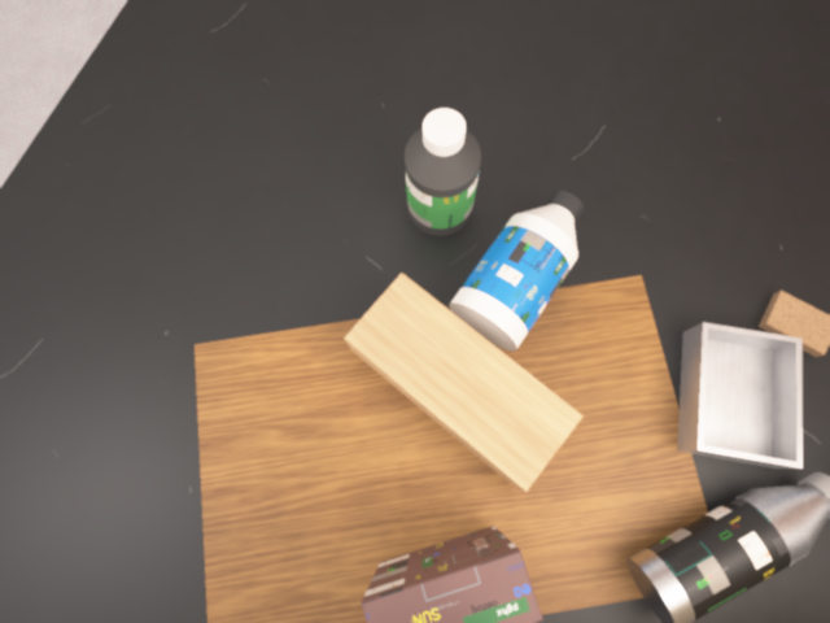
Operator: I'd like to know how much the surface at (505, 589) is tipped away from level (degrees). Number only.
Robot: 0
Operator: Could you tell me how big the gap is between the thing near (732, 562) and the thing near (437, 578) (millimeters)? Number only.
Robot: 84
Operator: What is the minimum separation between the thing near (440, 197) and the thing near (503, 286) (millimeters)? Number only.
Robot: 35
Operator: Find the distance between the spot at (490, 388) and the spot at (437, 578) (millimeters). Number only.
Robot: 143
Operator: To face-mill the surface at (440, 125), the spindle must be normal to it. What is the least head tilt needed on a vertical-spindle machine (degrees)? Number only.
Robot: 0
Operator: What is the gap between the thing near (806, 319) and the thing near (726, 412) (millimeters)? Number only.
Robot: 10
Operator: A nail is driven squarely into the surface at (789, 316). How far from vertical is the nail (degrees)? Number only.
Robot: 0
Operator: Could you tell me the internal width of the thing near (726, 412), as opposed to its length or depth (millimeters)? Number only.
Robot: 67
